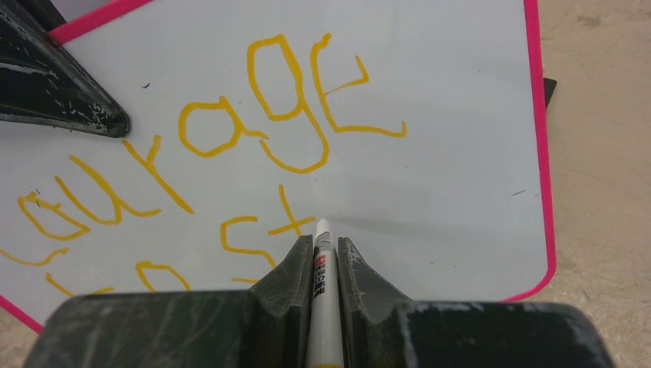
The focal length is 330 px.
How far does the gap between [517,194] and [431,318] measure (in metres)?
0.204

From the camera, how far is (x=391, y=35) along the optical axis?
15.8 centimetres

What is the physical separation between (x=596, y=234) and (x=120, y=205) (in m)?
0.358

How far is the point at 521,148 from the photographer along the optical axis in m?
0.193

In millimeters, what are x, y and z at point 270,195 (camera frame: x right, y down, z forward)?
(-35, 4, 191)

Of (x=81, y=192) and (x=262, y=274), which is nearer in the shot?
(x=81, y=192)

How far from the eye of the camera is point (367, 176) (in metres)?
0.193

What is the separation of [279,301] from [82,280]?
19.2 cm

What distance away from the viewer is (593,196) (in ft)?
0.958

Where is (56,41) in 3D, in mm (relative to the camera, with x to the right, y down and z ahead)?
(-118, -63, 141)

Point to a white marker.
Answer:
[323,276]

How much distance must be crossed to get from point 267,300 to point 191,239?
0.461ft

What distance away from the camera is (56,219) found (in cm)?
18.3

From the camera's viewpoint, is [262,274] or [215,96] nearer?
[215,96]

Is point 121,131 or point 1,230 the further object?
point 1,230

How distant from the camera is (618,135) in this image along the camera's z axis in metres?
0.306

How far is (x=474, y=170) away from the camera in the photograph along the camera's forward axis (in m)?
0.197

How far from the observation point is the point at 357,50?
6.28 inches
